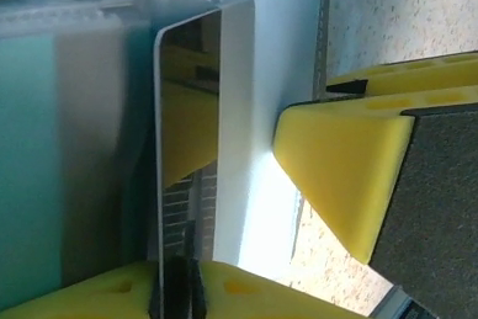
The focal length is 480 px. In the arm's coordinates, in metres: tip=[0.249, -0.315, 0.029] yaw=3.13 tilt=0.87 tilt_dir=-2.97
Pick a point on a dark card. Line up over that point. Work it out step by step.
Dark card: at (187, 171)
Spot straight below the gripper: (138, 261)
Offset right in the image: about 0.014 m
Offset up in the image: about 0.016 m
Image right, in the arm's axes = (cos(yaw), sin(yaw)) = (cos(3.13), sin(3.13)) = (-1.000, 0.012)
Image up, in the arm's axes = (-sin(yaw), cos(yaw)) = (-0.012, -1.000)
Move = offset right * image right + offset up * image up = 0.014 * (-1.000, 0.012) + 0.016 * (-0.012, -1.000) = (-0.014, -0.016) m
New position = tip + move = (0.249, -0.315) + (-0.014, -0.016) = (0.235, -0.331) m
Length of the move = sqrt((-0.014)^2 + (-0.016)^2) = 0.021 m
Lined up before the move (within 0.02 m)? 0.021 >= 0.02, so no
